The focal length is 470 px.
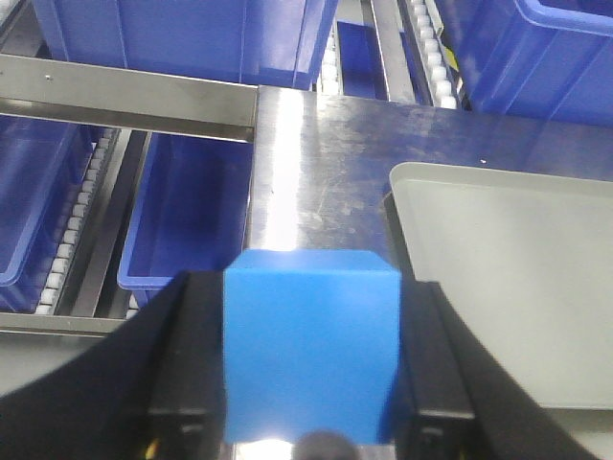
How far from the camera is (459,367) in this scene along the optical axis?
8.5 centimetres

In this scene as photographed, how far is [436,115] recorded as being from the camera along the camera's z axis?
1.916ft

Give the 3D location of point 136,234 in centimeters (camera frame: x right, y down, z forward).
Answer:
(-30.0, 4.4, 88.1)

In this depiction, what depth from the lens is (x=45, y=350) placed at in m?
1.008

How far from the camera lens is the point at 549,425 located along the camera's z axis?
7.0 centimetres

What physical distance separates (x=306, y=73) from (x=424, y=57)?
10.43 inches

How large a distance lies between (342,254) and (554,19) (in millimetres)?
524

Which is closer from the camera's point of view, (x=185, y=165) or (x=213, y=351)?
(x=213, y=351)

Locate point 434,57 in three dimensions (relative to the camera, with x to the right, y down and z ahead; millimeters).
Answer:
(217, -242, 751)

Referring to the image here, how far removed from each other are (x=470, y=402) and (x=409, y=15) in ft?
2.871

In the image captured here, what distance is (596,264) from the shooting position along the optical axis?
42.5cm

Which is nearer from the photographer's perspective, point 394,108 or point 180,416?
point 180,416

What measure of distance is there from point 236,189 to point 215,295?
3.729 ft

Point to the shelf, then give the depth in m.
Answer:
(125, 96), 0.594 m

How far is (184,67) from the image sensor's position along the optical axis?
22.75 inches

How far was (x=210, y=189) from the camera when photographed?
121.5cm

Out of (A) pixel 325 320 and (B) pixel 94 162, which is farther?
(B) pixel 94 162

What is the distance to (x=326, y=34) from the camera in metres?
0.558
